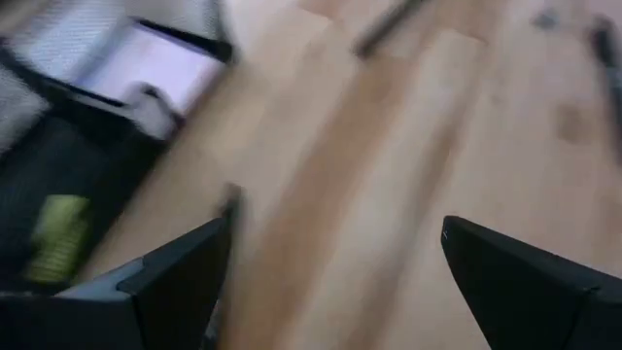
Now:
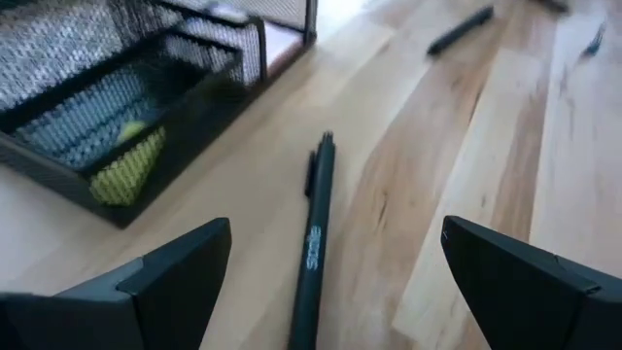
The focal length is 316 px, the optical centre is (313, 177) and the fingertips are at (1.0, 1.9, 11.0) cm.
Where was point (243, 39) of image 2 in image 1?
[135, 115]
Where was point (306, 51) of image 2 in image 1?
[230, 66]
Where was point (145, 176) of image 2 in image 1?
[76, 254]
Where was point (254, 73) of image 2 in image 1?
[165, 126]
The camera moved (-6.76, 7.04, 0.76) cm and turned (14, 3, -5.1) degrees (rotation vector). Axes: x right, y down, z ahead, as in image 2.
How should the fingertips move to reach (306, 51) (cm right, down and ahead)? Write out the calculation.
In image 1: (230, 66)
Lens distortion: small
With the camera's turn undone = (230, 66) rotated by (-14, -3, 5.1) degrees = (224, 139)
Disparity in y = 139 − 51 = 88 px
Pixels from centre = 139 − 177 = -38 px
Depth = (focal length × move down − pixels from centre × move ahead) / disparity = (316 × 7.04 − (-38) × 0.76) / 88 = (2224.64 − (-28.88)) / 88 = 2253.52 / 88 = 25.6 cm
Right of the camera = (x − centre x) × depth / focal length = (306 − 313) × 25.6 / 316 = -0.6 cm
Down from the camera = (y − centre y) × depth / focal length = (51 − 177) × 25.6 / 316 = -10.2 cm
Offset = (right, down, depth) − fingertips = (-0.6, -10.2, 25.6) − (1.0, 1.9, 11.0) = (-1.6, -12.1, 14.6) cm
Would closing now pinch that exact spot? no
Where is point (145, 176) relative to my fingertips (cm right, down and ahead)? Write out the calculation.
In image 1: (76, 254)
Lens distortion: small
With the camera's turn undone = (76, 254) rotated by (-14, -3, 5.1) degrees = (15, 322)
Disparity in y = 322 − 176 = 146 px
Pixels from centre = 322 − 177 = 145 px
Depth = (focal length × move down − pixels from centre × move ahead) / disparity = (316 × 7.04 − 145 × 0.76) / 146 = (2224.64 − 110.2) / 146 = 2114.44 / 146 = 14.5 cm
Right of the camera = (x − centre x) × depth / focal length = (145 − 313) × 14.5 / 316 = -7.7 cm
Down from the camera = (y − centre y) × depth / focal length = (176 − 177) × 14.5 / 316 = 0.0 cm
Offset = (right, down, depth) − fingertips = (-7.7, 0.0, 14.5) − (1.0, 1.9, 11.0) = (-8.7, -1.9, 3.5) cm
Would closing now pinch that exact spot? no
